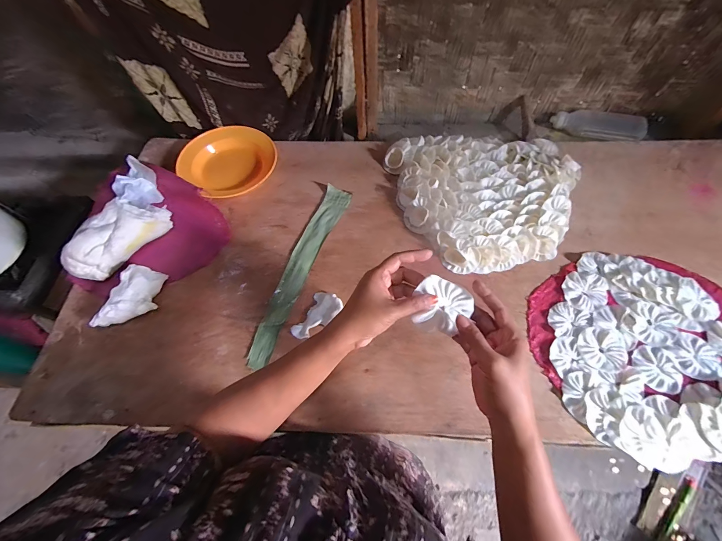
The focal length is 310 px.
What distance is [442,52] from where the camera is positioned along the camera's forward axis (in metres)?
0.760

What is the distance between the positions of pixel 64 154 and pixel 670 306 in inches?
66.07

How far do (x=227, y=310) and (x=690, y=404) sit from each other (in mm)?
777

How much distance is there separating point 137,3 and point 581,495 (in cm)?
194.7

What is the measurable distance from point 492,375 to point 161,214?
26.71 inches

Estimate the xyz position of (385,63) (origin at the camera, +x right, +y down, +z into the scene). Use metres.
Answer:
(0.062, -0.527, 0.788)

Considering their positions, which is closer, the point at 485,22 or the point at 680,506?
the point at 485,22

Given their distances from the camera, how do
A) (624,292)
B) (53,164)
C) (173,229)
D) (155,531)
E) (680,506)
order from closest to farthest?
(155,531)
(624,292)
(173,229)
(53,164)
(680,506)

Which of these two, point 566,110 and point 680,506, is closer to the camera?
point 566,110

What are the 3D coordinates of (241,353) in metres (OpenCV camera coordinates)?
(-0.212, 0.147, 0.550)

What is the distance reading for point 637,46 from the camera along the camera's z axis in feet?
2.352

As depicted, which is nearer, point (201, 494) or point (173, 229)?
point (201, 494)

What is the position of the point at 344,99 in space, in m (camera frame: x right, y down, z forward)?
(-0.045, -0.467, 0.848)

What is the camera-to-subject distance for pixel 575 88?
0.815 m

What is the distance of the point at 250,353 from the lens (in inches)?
21.50

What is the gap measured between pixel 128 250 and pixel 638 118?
1281mm

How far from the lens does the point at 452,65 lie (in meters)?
0.784

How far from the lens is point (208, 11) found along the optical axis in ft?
1.878

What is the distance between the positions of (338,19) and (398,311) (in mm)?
559

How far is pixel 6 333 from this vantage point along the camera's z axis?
2.270 ft

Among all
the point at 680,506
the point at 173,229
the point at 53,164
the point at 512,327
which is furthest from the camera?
the point at 680,506

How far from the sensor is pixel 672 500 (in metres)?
1.154

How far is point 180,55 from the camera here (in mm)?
632
